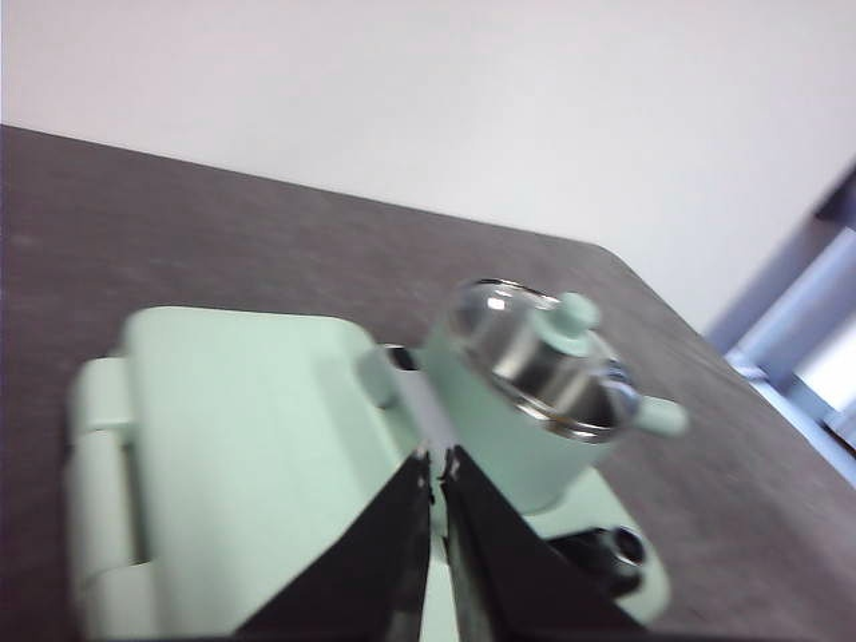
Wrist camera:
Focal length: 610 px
- Tool tip moves 0.1 m along its heading. Still short of the lid located at x=530, y=341 afterwards? Return a boolean.
- true
- Quick one: is the lid located at x=530, y=341 leftward of the tool tip? Return a boolean.
- false
